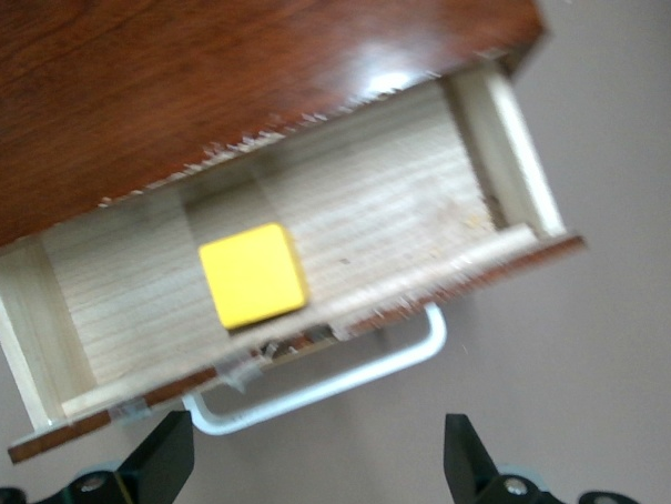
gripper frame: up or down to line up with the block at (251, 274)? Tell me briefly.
Move up.
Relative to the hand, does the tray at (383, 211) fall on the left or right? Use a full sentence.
To bring the tool in line with the tray at (383, 211), nudge it right.
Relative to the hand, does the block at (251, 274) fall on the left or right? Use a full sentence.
To bring the tool in line with the block at (251, 274), nudge it left.
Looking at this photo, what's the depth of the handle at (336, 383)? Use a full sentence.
The camera is separated from the handle at (336, 383) by 25.7 cm.
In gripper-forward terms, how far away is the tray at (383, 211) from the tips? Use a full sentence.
Measured along the approach axis, the fingertips are short of the tray at (383, 211) by 13.3 cm.
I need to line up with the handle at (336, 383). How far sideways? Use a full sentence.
The left-right offset of the handle at (336, 383) with respect to the end effector is 0.3 cm right.
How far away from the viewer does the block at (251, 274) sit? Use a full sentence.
Along the camera's viewing axis, the block at (251, 274) is 23.9 cm out.
